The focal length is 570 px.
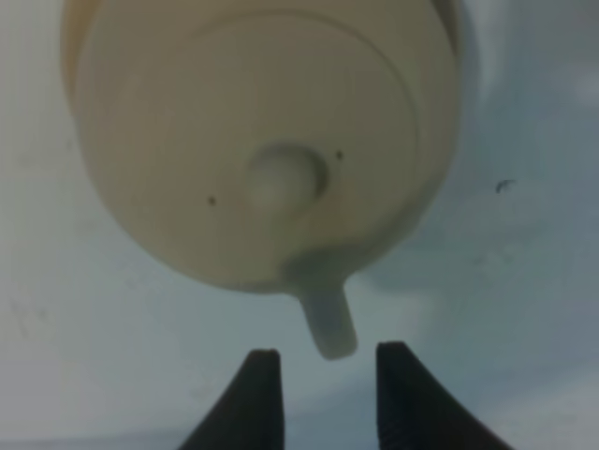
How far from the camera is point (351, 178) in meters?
0.12

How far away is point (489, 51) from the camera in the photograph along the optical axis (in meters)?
0.17

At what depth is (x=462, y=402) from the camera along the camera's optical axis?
0.26m

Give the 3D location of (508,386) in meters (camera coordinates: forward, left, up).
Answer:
(0.257, -0.092, -0.072)

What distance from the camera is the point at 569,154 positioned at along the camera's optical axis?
0.20 m

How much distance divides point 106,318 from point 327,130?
0.458 feet

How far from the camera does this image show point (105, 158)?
0.12m

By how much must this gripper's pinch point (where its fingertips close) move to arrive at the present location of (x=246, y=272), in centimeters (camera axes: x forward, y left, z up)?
(0.8, 1.5, 1.9)

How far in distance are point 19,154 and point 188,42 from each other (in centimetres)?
10.1

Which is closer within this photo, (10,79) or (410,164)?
(410,164)

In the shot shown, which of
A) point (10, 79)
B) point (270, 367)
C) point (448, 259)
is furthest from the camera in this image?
point (448, 259)

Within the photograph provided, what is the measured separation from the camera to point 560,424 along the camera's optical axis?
276 mm

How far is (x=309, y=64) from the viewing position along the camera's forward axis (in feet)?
0.35

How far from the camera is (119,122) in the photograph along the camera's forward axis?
11.0 centimetres

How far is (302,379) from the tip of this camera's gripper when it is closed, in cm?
12.7

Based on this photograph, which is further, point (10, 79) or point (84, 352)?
point (84, 352)

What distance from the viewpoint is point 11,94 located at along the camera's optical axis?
0.17 meters

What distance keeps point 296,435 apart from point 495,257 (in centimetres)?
12.1

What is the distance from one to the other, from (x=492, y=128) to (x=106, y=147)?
12.8 centimetres

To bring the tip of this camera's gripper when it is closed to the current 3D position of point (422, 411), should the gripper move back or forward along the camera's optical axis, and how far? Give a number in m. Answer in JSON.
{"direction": "back", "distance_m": 0.033}

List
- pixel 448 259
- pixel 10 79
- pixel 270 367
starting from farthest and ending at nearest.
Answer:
pixel 448 259
pixel 10 79
pixel 270 367

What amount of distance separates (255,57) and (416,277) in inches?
5.41

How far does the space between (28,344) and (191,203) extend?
0.14m

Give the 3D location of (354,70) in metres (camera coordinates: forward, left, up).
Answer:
(0.109, -0.010, 0.030)

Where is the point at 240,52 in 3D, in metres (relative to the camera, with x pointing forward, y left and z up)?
(0.102, 0.011, 0.031)

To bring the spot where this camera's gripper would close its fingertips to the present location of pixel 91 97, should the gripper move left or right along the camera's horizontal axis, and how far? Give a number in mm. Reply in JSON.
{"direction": "left", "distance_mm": 43}
